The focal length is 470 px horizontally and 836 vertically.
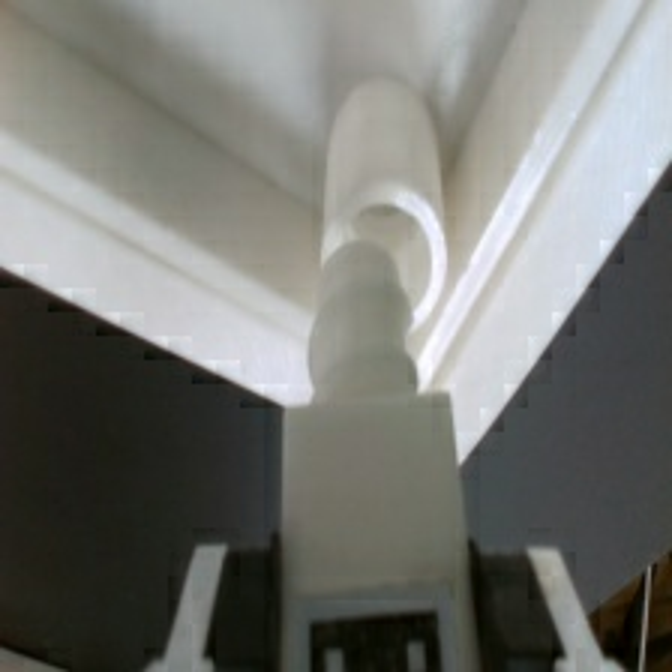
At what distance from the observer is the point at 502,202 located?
0.382 feet

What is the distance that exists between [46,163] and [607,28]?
128 millimetres

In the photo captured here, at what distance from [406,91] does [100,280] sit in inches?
3.50

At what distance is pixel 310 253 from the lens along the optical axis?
142 mm

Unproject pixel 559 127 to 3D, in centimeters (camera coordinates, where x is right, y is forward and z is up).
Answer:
(4.8, 10.5, 2.5)

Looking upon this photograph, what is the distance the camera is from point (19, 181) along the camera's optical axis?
118 millimetres

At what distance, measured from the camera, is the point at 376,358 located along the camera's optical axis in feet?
0.28

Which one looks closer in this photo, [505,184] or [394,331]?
[394,331]

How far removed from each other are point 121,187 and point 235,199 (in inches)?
1.17

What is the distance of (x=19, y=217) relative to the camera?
0.403ft

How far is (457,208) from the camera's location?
13.4 cm

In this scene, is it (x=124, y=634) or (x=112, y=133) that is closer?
(x=112, y=133)

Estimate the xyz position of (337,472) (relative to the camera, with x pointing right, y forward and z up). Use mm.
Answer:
(-1, 77, -13)

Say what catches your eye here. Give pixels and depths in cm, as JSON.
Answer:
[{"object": "narrow round peg", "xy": [364, 310], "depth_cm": 8.9}, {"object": "round socket", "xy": [394, 190], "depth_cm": 11.1}]

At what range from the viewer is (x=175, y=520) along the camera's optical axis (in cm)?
25.0

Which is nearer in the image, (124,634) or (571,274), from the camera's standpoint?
(571,274)

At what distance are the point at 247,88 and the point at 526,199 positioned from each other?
7.6 centimetres

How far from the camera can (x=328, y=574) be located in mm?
73
